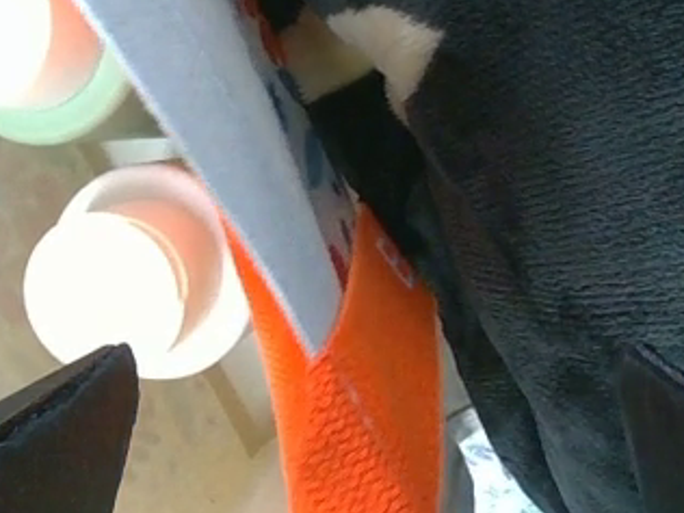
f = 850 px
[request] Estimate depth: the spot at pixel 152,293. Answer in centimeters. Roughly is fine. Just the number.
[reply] 24
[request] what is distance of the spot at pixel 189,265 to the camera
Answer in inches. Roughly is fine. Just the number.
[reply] 10
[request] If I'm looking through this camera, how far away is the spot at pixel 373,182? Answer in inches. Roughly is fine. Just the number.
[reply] 12
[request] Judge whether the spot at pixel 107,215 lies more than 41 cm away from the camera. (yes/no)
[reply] No.
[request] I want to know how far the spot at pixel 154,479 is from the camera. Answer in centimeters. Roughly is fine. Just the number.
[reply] 32
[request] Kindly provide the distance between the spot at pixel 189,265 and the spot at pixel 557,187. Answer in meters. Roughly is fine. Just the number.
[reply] 0.11
